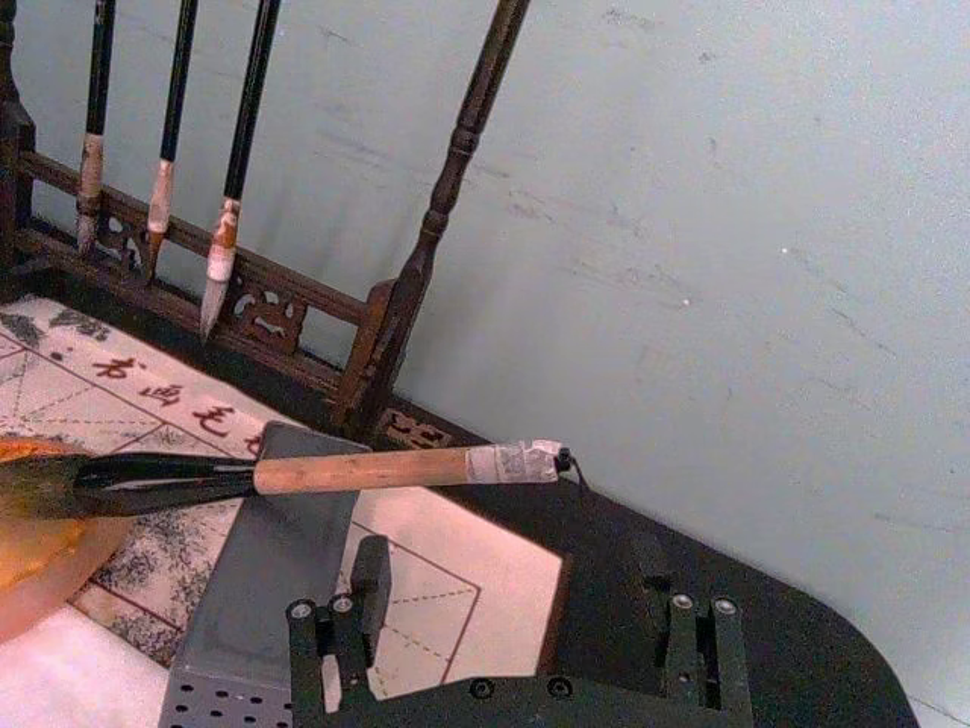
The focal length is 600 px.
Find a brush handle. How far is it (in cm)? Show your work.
Position in the image: (526, 461)
Endpoints: (253, 477), (554, 460)
Size in the image = √((554 - 253)² + (477 - 460)²) = 301 px
Real size ≈ 11.1 cm
Distance = focal length · real size / size in the image = 600 · 11.1 / 301 = 22.1 cm
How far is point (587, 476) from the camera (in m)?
0.445
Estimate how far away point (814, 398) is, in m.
0.382
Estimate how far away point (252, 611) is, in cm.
19.0
